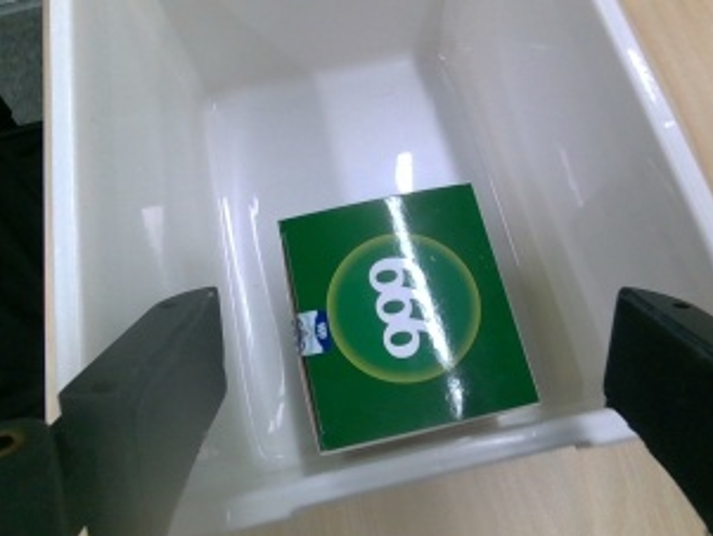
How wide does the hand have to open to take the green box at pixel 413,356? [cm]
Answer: 7.2 centimeters
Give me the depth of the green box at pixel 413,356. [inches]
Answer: 6.8 inches
